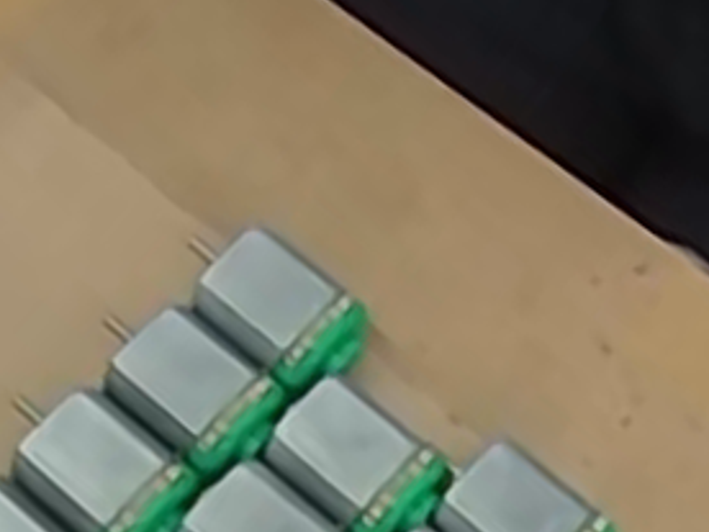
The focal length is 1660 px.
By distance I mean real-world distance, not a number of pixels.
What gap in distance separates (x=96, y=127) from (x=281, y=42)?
0.123 feet

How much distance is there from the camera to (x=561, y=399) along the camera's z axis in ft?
0.92

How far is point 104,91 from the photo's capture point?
1.002 feet

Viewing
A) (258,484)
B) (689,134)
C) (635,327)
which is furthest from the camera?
(689,134)

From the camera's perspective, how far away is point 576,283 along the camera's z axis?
0.29 m

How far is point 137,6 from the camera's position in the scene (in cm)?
31.4

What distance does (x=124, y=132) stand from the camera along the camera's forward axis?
302 mm

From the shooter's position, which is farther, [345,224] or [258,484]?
[345,224]

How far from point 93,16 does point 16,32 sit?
14mm

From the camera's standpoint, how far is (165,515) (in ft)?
0.84

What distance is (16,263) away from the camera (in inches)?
11.32

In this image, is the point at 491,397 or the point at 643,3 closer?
the point at 491,397

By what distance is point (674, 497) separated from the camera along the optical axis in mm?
272

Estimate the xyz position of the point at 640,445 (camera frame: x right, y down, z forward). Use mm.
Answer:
(48, 30, 276)

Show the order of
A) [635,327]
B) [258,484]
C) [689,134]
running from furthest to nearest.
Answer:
[689,134]
[635,327]
[258,484]

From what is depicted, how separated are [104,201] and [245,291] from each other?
3.8 cm

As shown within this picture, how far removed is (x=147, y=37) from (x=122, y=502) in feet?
0.32

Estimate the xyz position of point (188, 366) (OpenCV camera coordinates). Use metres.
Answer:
(-0.026, 0.016, 0.264)

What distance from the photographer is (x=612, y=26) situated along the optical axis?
440 mm

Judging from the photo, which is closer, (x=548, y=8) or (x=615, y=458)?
(x=615, y=458)

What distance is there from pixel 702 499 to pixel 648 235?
49mm

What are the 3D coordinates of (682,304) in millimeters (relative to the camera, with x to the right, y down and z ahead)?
(57, 7, 288)

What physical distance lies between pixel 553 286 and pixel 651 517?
0.144 ft
